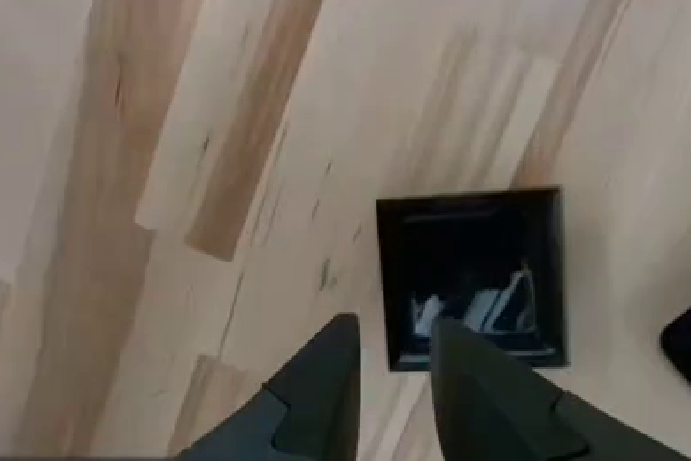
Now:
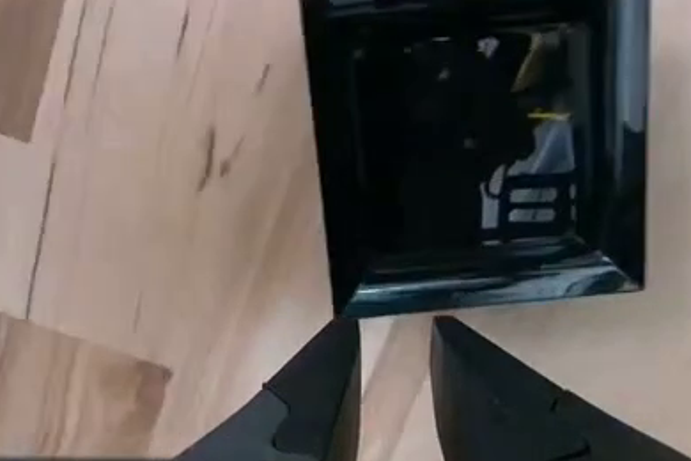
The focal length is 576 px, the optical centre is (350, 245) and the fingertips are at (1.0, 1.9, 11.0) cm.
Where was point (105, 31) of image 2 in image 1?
[274, 208]
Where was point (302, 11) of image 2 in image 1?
[376, 209]
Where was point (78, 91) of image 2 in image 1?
[258, 237]
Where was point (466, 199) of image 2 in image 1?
[464, 310]
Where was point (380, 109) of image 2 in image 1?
[416, 260]
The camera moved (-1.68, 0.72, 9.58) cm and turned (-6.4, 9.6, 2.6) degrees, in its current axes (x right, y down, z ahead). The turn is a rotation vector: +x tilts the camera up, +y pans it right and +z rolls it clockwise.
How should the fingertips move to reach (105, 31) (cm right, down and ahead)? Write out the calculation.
Match in image 1: (274, 208)
Lens distortion: small
Without the rotation = (274, 208) rotated by (6.4, -9.6, -2.6) degrees = (168, 146)
Shift in y = 146 - 31 = 115 px
Pixels from centre = 146 - 245 = -99 px
Depth = (focal length * move down - pixels from centre * move ahead) / shift = (576 * 0.72 - (-99) * 9.58) / 115 = (414.72 - (-948.42)) / 115 = 1363.14 / 115 = 11.9 cm
Right of the camera = (x - centre x) * depth / focal length = (105 - 350) * 11.9 / 576 = -5.1 cm
Down from the camera = (y - centre y) * depth / focal length = (31 - 245) * 11.9 / 576 = -4.4 cm
From the fingertips = (right, down, depth) - fingertips = (-5.1, -4.4, 11.9) - (1.0, 1.9, 11.0) = (-6.1, -6.3, 0.9) cm
Between the fingers? no
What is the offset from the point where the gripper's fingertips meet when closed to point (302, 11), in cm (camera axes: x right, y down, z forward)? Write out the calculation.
Match in image 1: (376, 209)
Lens distortion: small
Without the rotation = (376, 209) rotated by (6.4, -9.6, -2.6) degrees = (276, 144)
Shift in y = 144 - 11 = 133 px
Pixels from centre = 144 - 245 = -101 px
Depth = (focal length * move down - pixels from centre * move ahead) / shift = (576 * 0.72 - (-101) * 9.58) / 133 = (414.72 - (-967.58)) / 133 = 1382.3 / 133 = 10.4 cm
Right of the camera = (x - centre x) * depth / focal length = (302 - 350) * 10.4 / 576 = -0.9 cm
Down from the camera = (y - centre y) * depth / focal length = (11 - 245) * 10.4 / 576 = -4.2 cm
From the fingertips = (right, down, depth) - fingertips = (-0.9, -4.2, 10.4) - (1.0, 1.9, 11.0) = (-1.9, -6.1, -0.6) cm
Between the fingers? no
